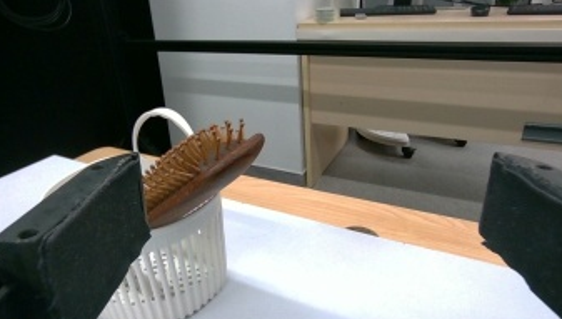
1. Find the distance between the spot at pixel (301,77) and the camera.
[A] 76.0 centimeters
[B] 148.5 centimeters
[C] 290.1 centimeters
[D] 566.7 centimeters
[B]
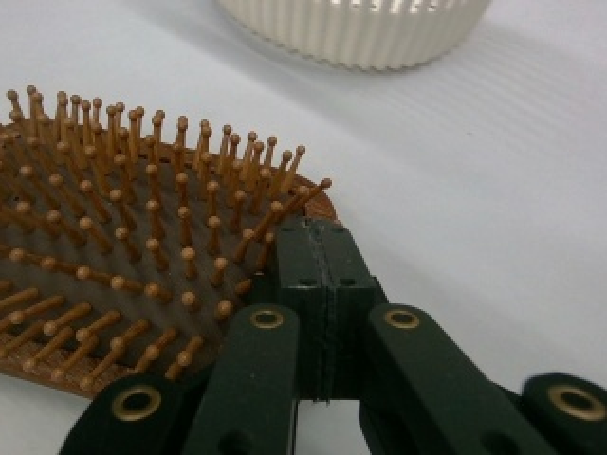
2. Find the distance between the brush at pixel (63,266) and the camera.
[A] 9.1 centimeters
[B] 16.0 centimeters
[A]
